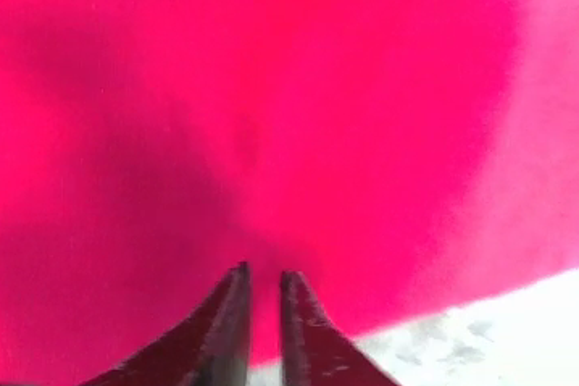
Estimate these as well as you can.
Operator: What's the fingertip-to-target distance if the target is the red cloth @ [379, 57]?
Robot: Measured from the fingertips, the red cloth is 2.4 inches away.
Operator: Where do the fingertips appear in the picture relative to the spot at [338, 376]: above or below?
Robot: In the picture, the fingertips are above the spot at [338, 376].
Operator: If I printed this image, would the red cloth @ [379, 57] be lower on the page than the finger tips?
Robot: No.
